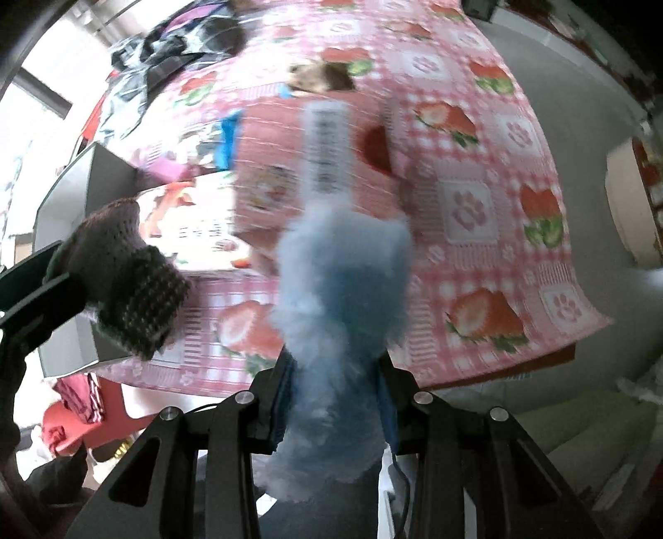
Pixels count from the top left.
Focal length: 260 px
Figure out whether pixel 182,266 or pixel 278,415 is nearer the camera.
Pixel 278,415.
Assess if pixel 300,112 is at a larger distance from the camera than pixel 417,290.
No.
How much further from the camera does pixel 189,95 appear to be than pixel 296,323?
18.8cm.
Work out how far the sock near 124,274 is from the camera's viewpoint.
7.6cm.
Report the depth value at pixel 397,91.
26.1cm.
How far is pixel 300,112 to the sock near 124,274?
10.9cm.
